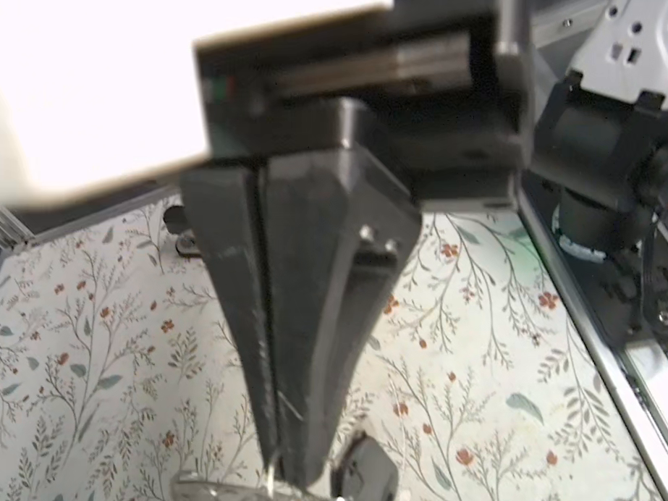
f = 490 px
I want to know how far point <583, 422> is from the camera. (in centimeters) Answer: 40.0
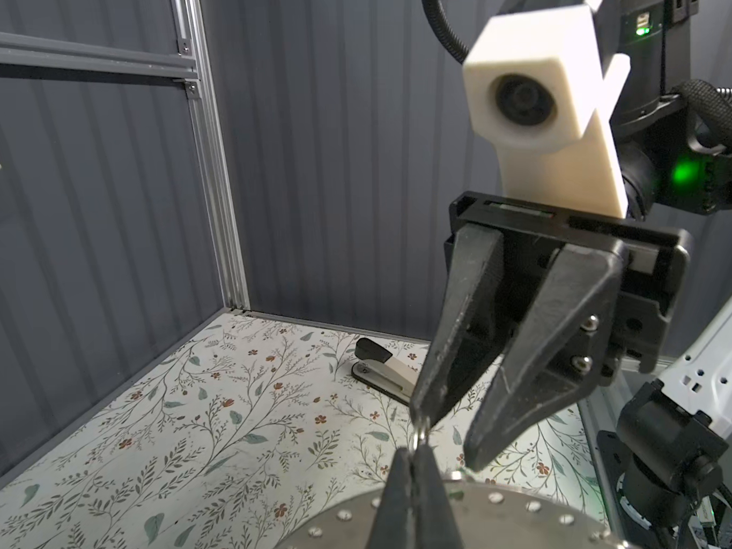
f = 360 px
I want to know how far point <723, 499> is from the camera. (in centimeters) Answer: 39.6
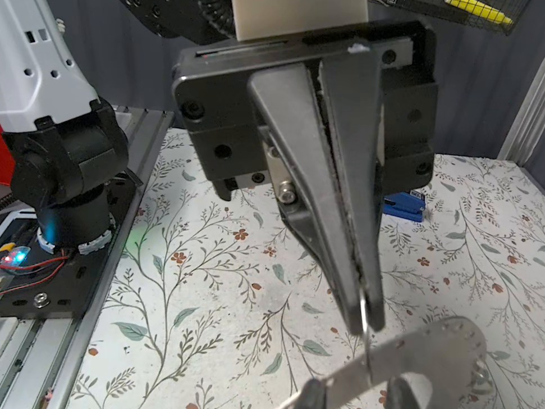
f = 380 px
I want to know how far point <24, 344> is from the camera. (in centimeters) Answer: 40.1
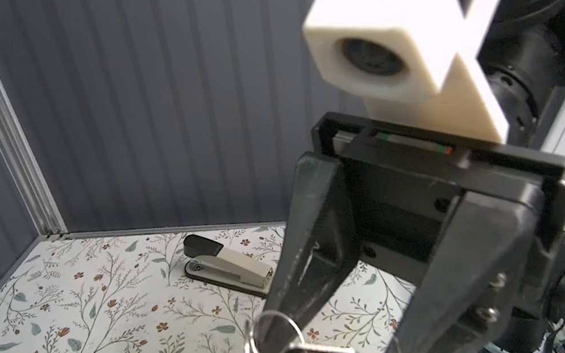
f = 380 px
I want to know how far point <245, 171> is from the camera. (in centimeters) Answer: 72.6
